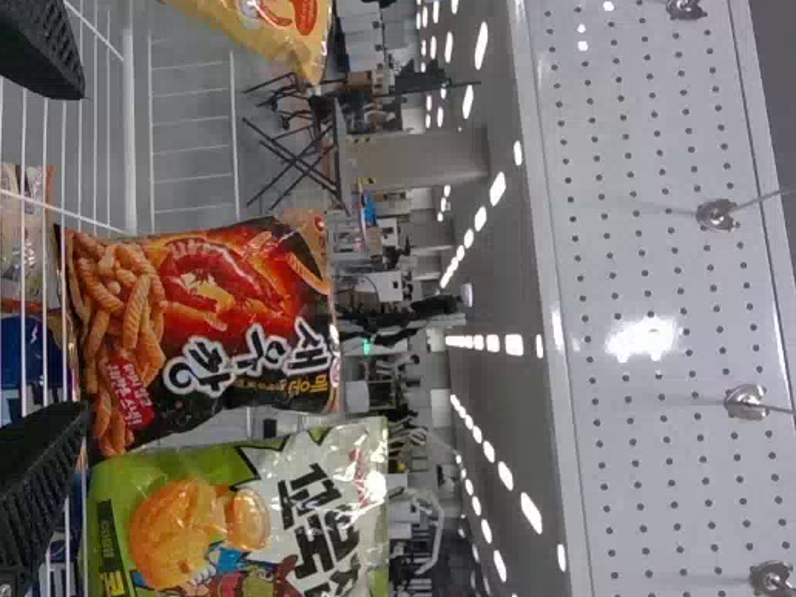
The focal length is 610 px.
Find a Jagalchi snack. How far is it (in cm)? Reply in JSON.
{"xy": [199, 324], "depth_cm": 43.1}
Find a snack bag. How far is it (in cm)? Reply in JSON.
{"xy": [247, 529], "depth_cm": 43.6}
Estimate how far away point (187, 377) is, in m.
0.426
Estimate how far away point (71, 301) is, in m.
0.430
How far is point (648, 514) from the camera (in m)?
0.457
